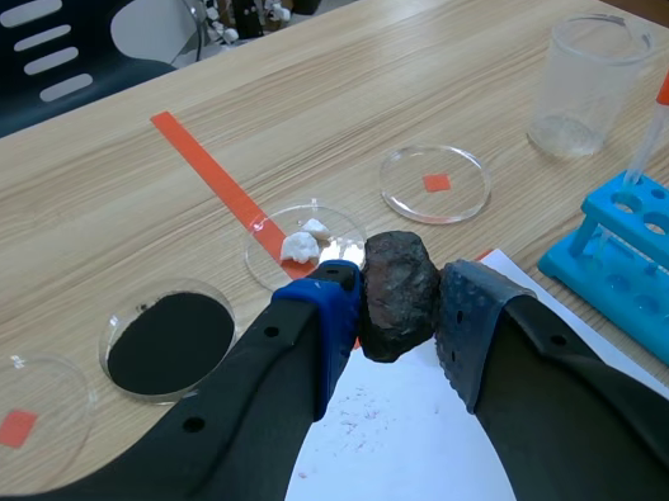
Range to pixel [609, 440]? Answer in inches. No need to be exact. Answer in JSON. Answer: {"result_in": 3}
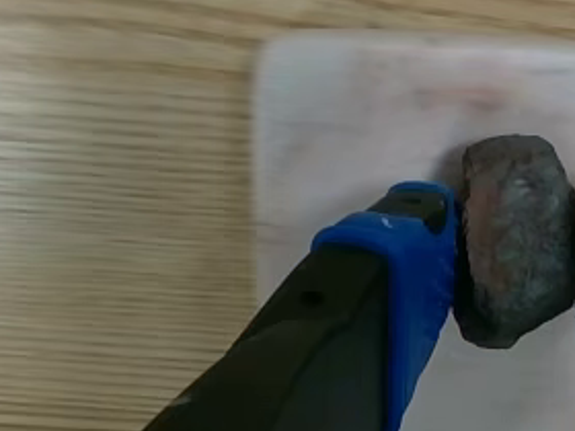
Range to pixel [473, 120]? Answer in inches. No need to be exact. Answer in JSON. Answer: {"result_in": 4}
